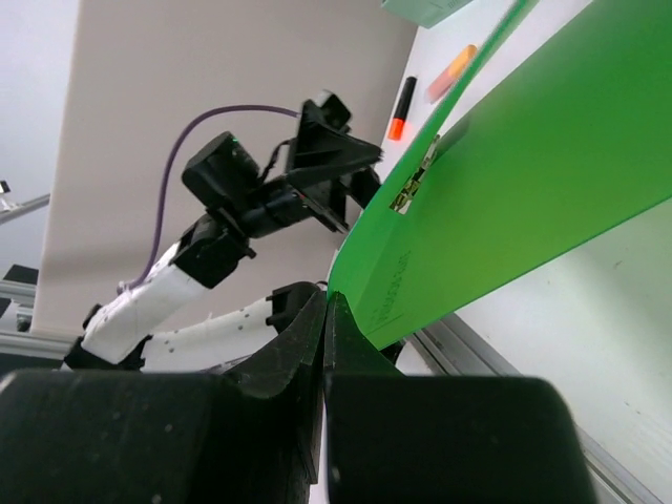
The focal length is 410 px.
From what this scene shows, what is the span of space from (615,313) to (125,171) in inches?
29.99

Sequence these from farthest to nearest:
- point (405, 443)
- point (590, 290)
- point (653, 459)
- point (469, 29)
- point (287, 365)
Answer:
1. point (469, 29)
2. point (590, 290)
3. point (653, 459)
4. point (287, 365)
5. point (405, 443)

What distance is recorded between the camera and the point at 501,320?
0.36 metres

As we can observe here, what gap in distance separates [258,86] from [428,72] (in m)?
0.31

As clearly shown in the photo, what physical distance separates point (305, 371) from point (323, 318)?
36mm

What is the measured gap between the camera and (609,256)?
27.6 centimetres

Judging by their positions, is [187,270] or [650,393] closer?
[650,393]

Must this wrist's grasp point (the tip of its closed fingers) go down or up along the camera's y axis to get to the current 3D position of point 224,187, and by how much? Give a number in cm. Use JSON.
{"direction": "up", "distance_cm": 8.4}

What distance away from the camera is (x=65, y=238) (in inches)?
29.19

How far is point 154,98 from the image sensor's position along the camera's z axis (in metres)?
0.72

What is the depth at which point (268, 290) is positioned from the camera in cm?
86.5

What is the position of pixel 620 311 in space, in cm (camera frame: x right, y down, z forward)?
(17.6, 4.0, 26.2)

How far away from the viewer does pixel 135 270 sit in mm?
786

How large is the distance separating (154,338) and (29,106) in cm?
171.2

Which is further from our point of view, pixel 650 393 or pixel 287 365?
pixel 650 393

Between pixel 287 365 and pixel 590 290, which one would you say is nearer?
pixel 287 365

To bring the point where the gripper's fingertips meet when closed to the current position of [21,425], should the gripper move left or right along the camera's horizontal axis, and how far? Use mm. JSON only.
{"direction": "left", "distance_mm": 19}

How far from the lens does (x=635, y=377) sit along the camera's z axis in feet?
0.80

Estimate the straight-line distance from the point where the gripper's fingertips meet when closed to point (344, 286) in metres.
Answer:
0.02

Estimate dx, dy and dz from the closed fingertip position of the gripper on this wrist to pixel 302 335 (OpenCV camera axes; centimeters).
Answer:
(-0.4, 0.2, -5.0)

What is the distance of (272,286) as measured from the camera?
0.86m

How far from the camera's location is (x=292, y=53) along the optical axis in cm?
74.6

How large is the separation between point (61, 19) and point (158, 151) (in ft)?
4.58

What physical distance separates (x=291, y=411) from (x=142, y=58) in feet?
2.65

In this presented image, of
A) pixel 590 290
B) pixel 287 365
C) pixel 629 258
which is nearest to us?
pixel 287 365

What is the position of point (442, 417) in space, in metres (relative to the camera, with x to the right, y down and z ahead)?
(0.008, 0.013, 0.032)

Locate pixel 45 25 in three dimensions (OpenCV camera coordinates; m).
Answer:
(-1.189, -0.887, 1.619)
